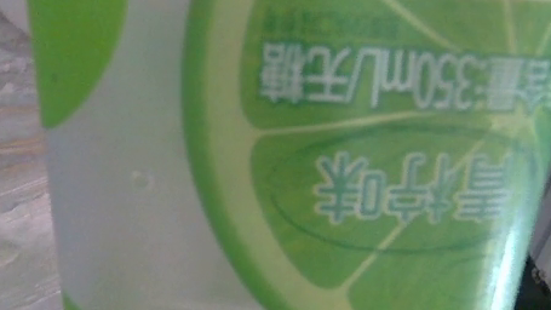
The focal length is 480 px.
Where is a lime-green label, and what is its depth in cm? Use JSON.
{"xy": [373, 128], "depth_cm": 5.0}
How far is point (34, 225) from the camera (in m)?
0.225
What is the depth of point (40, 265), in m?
0.221
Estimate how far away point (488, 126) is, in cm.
5.1
